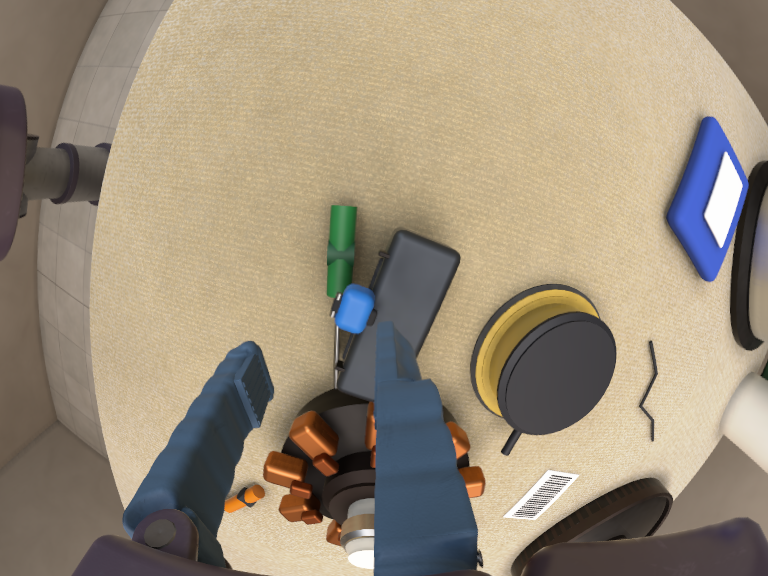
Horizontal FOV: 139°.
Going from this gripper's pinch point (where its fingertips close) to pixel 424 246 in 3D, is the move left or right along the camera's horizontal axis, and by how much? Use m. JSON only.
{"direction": "right", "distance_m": 0.034}

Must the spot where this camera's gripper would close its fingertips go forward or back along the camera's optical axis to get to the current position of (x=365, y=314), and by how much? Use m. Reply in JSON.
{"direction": "forward", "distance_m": 0.052}

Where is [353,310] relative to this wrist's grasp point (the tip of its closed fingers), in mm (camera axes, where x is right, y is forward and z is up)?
(-21, 50, 20)

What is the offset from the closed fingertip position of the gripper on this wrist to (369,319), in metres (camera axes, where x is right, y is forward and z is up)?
(-0.009, 0.056, 0.013)

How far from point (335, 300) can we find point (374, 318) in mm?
33

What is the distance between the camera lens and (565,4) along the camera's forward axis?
0.24 m

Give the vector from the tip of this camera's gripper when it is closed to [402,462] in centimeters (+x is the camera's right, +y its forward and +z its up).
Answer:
(0.7, -11.6, -0.8)

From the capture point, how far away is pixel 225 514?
1.456ft

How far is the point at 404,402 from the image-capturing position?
0.10m

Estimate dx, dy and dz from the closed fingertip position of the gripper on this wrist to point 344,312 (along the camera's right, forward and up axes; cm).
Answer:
(-2.8, 5.1, 1.9)

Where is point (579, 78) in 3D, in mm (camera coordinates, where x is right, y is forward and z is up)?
(233, 270, 250)

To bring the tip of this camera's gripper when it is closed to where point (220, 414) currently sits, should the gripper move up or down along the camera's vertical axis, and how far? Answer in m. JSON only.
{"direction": "down", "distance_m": 0.018}

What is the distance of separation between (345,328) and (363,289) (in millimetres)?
34

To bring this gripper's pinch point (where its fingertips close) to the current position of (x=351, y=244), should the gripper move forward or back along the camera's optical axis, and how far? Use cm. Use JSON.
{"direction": "forward", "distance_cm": 11.2}

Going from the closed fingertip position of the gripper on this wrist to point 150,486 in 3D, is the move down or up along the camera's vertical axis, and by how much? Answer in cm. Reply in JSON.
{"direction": "down", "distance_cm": 2.6}

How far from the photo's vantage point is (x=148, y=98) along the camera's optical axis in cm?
27.3

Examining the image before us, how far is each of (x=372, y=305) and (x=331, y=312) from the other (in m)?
0.03

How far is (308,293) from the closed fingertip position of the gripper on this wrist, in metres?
0.17

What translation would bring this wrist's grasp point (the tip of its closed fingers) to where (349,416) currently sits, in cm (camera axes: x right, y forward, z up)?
(-3.5, 12.8, -10.0)

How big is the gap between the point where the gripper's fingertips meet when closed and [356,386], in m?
0.11
